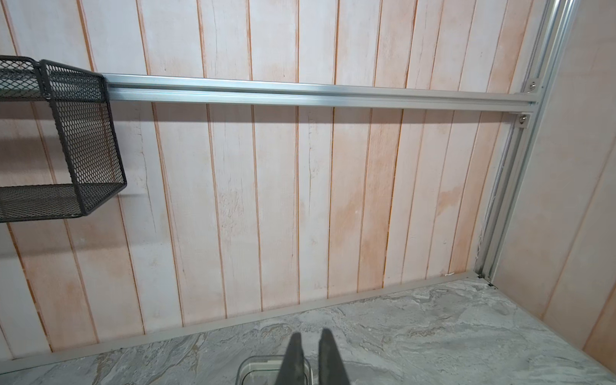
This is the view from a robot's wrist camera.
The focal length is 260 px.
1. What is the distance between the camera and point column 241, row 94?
0.363 m
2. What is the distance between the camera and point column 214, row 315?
0.484 m
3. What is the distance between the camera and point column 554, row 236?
0.501 m
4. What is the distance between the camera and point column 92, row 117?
0.296 m
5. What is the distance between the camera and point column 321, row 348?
0.083 m
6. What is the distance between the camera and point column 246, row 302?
0.493 m
